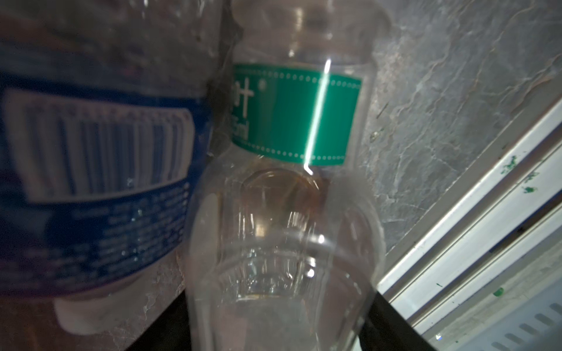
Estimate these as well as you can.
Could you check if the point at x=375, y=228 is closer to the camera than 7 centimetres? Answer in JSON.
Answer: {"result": false}
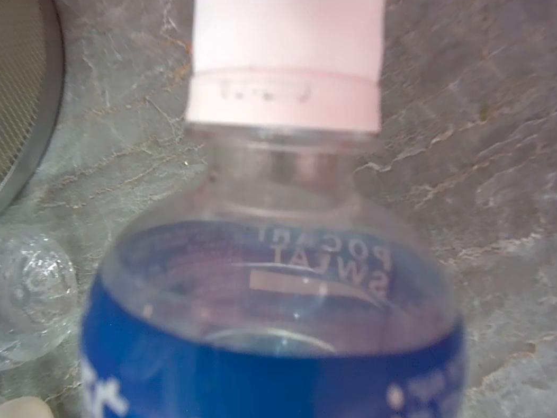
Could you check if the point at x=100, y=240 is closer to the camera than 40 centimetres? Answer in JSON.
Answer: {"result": true}
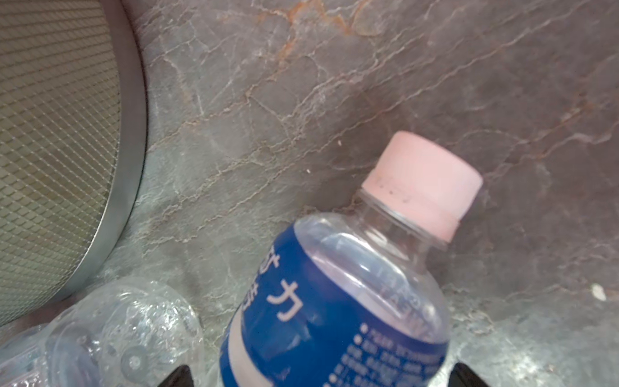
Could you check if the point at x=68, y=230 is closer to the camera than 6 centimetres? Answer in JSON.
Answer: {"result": false}
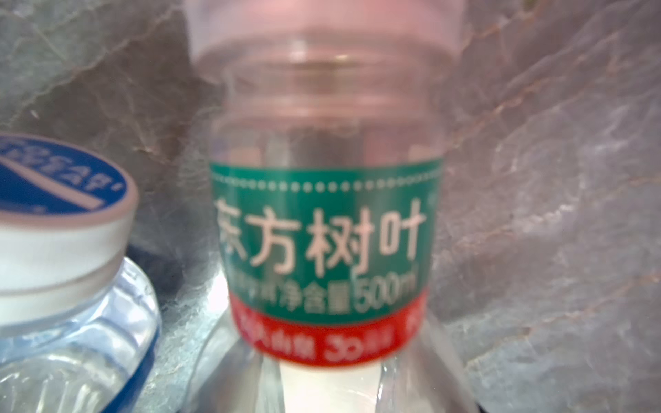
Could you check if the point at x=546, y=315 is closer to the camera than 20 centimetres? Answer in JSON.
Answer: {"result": true}
